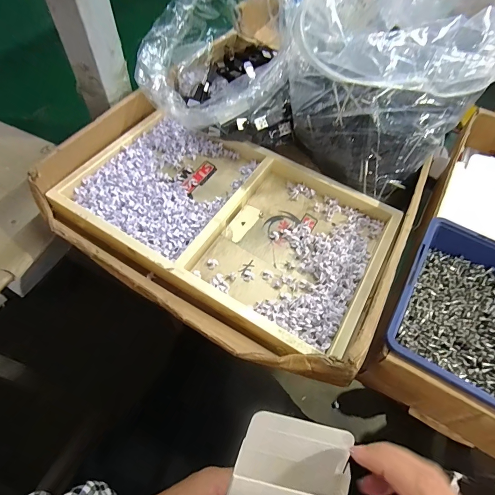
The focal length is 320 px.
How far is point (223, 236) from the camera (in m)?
0.330
